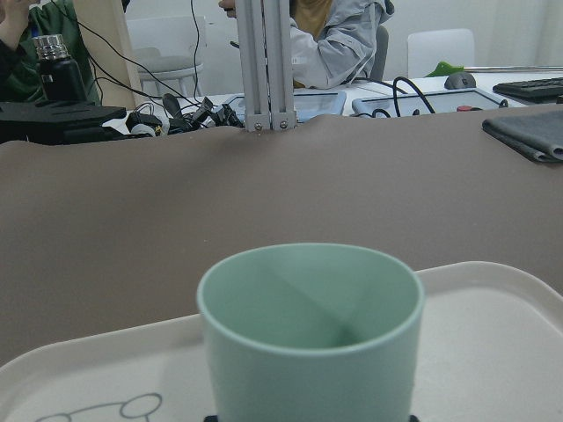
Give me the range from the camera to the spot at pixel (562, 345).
The spot at pixel (562, 345) lies at roughly 8.3 inches from the camera.
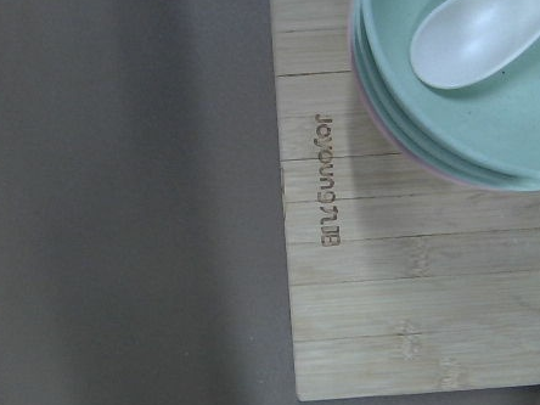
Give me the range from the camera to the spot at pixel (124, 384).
The spot at pixel (124, 384) lies at roughly 12.5 inches from the camera.
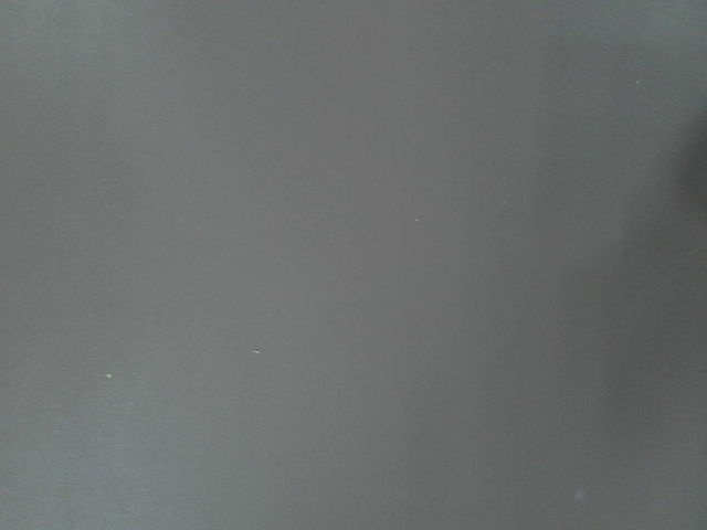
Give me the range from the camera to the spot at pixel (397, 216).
The spot at pixel (397, 216) lies at roughly 14.8 inches from the camera.
